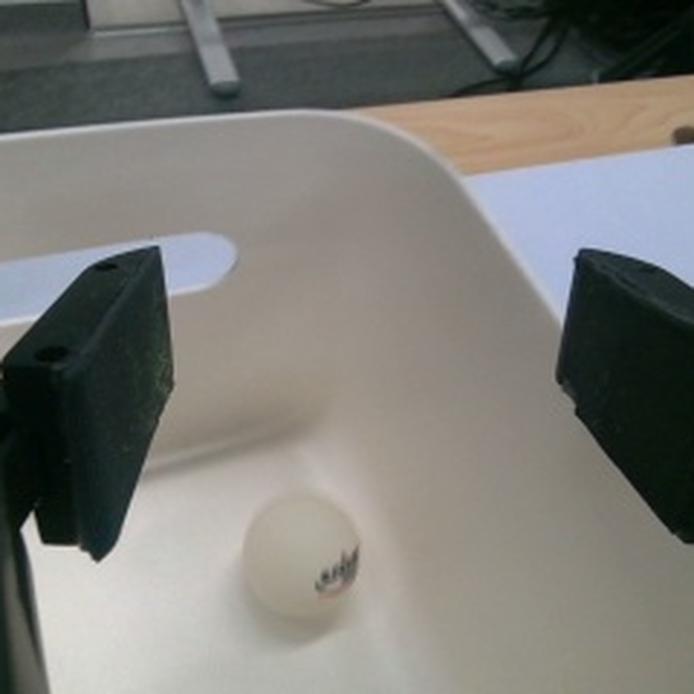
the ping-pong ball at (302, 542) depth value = 23.3 cm
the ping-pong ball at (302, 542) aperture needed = 4.1 cm
